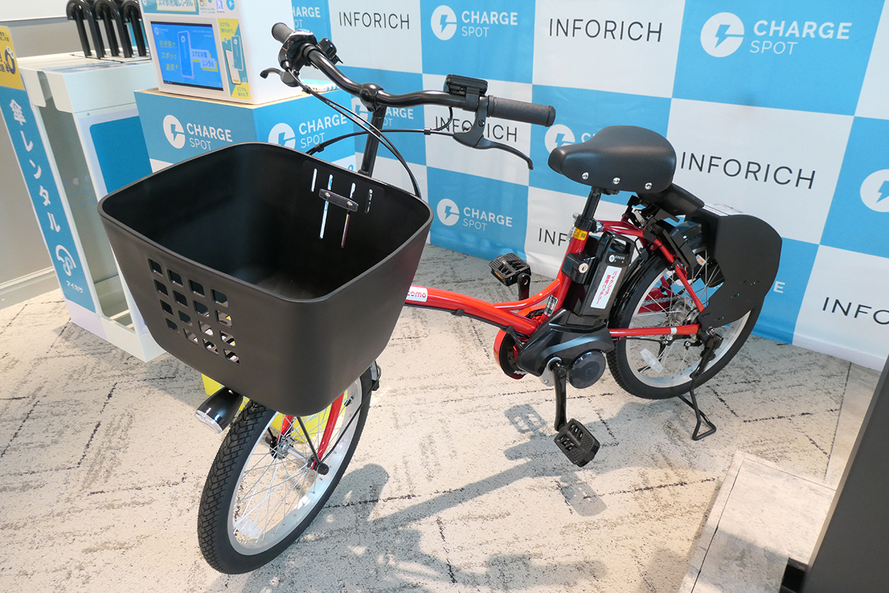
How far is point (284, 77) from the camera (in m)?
1.135
